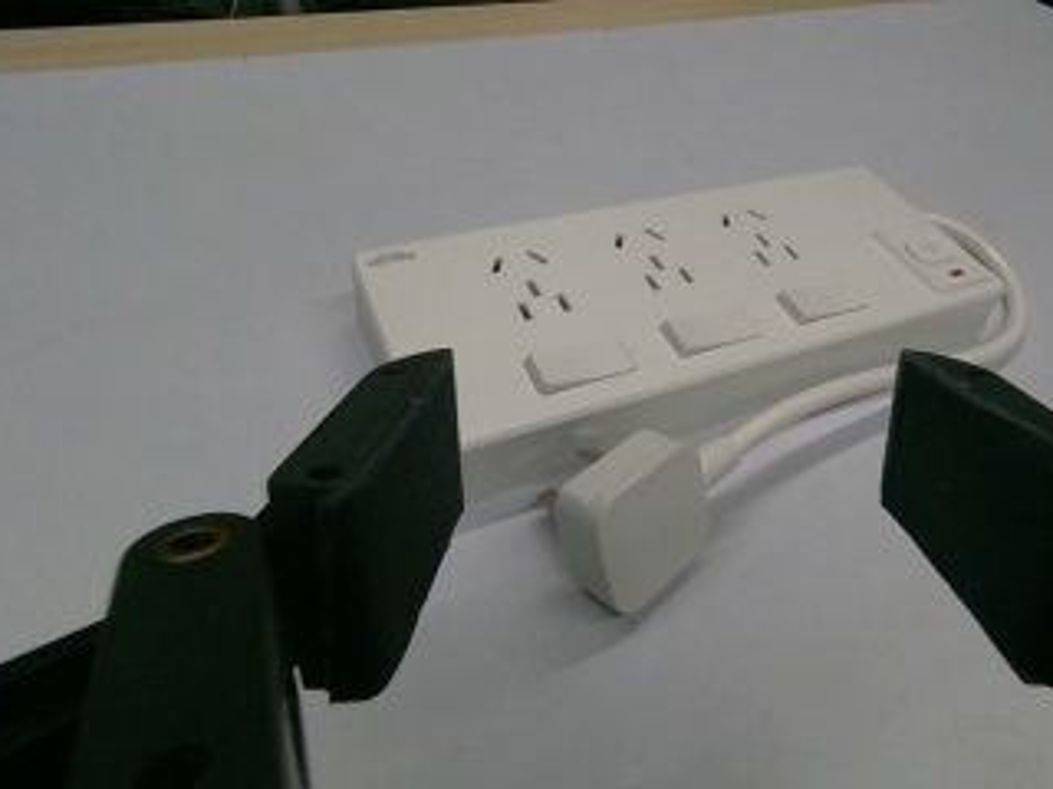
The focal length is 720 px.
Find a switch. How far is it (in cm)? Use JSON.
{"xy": [699, 333], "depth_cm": 21.7}
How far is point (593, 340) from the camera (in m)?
0.212
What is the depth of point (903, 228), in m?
0.269
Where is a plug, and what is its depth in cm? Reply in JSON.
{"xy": [630, 511], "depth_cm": 16.6}
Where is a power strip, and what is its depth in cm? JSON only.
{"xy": [656, 313], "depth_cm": 22.3}
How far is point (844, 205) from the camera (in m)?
0.279
